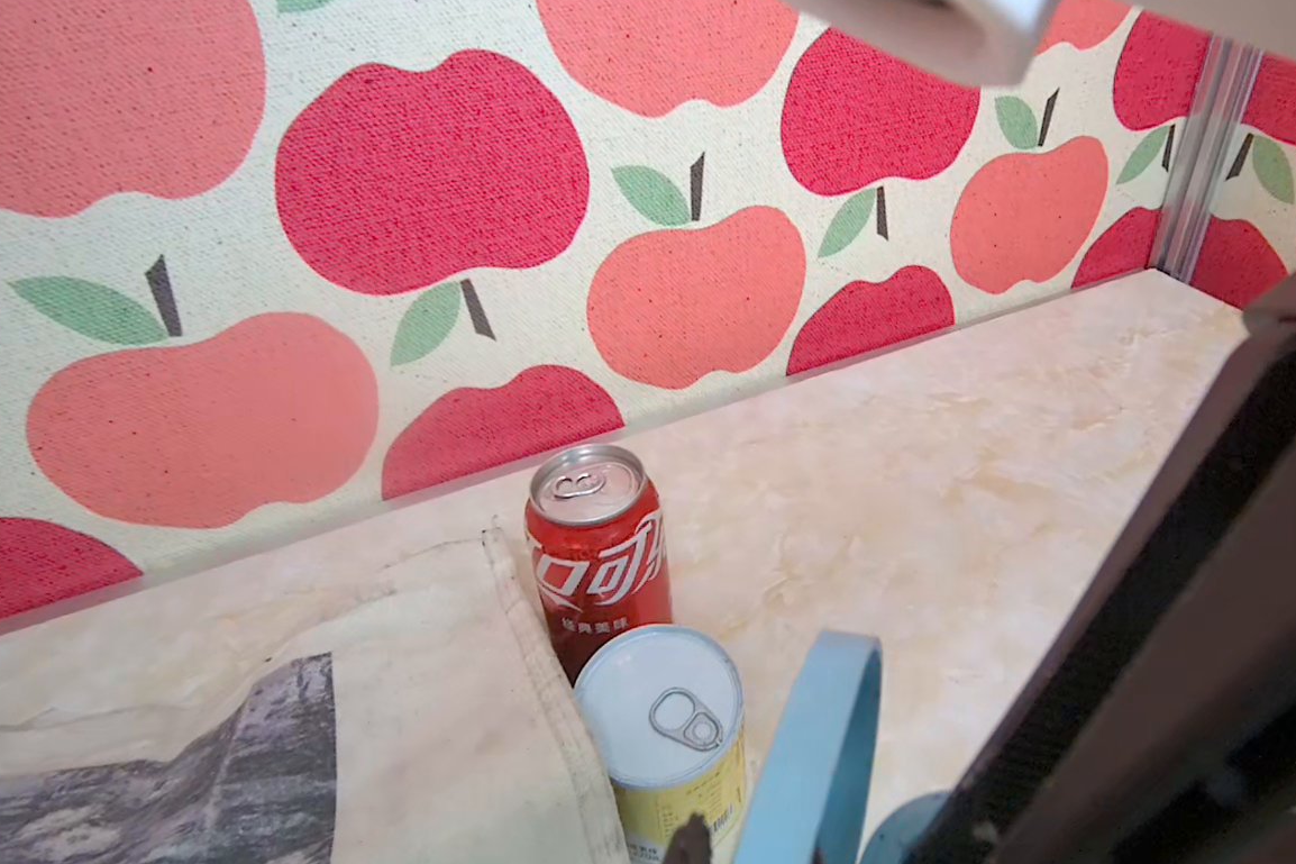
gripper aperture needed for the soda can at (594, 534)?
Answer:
5.9 cm
